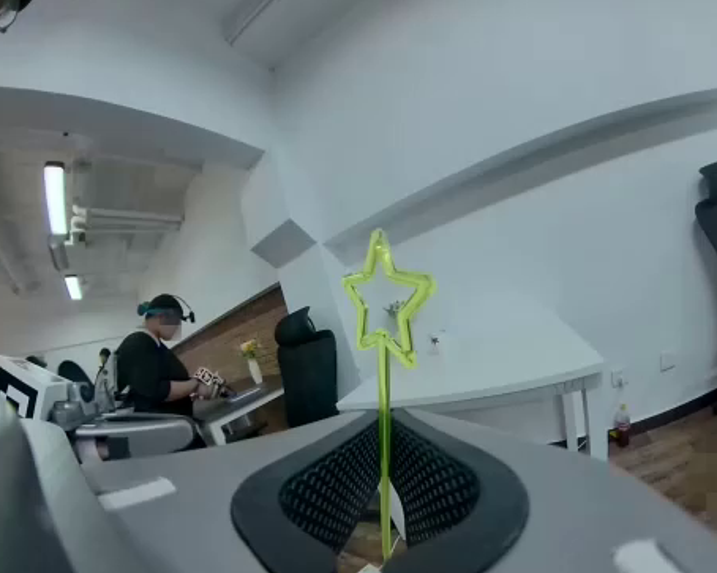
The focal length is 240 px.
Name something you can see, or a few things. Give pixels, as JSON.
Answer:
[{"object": "star stick", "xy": [384, 368]}]

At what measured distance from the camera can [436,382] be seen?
2.232 feet

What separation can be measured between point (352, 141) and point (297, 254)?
71.6 centimetres

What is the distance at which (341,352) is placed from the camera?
1.270m

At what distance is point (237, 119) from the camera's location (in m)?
1.255

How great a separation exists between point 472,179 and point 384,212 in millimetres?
464

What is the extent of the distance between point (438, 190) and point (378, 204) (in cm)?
29.8

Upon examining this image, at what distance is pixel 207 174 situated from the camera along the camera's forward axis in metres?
2.253

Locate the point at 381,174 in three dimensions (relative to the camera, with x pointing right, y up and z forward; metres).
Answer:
(0.105, 0.552, 1.111)

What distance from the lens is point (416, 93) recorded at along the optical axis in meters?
0.984

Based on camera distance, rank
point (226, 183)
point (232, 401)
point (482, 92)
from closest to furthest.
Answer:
point (482, 92)
point (232, 401)
point (226, 183)

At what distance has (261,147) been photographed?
134.1cm

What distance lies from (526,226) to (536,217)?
0.203ft

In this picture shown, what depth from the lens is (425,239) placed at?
3.848ft

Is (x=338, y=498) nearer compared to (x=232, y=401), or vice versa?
(x=338, y=498)

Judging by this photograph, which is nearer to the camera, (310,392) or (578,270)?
(578,270)

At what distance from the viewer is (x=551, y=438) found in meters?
0.849

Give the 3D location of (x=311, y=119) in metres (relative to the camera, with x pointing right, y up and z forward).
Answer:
(-0.313, 1.059, 1.347)
